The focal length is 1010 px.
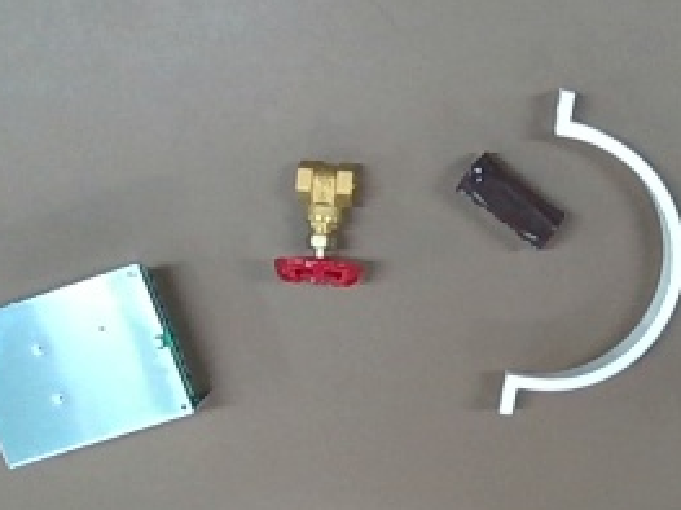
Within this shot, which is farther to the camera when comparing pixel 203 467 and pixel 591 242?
pixel 203 467

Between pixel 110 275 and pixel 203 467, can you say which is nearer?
pixel 110 275

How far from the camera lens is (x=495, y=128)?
0.605 metres

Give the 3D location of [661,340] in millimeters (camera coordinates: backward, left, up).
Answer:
(-614, -200, -53)

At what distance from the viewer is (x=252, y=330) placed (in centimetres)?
64.5

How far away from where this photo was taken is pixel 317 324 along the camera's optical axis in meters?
0.640

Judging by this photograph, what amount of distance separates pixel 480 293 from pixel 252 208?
152 millimetres

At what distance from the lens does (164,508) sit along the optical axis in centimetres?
67.3

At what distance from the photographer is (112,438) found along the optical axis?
669 millimetres

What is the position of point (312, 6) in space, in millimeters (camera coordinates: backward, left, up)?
(-607, 16, 148)

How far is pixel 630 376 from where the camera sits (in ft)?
2.036

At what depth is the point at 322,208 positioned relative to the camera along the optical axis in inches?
23.59

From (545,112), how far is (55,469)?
1.300 feet

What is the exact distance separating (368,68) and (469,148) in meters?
0.078

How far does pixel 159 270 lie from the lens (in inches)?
25.43

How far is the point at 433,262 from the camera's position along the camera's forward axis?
2.047ft

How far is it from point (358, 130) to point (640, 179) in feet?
0.569

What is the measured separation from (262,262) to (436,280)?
0.360 ft

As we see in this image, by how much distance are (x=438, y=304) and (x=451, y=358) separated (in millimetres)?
36

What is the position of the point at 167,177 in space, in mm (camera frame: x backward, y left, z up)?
(-635, 108, 48)

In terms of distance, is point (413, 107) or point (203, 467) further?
point (203, 467)
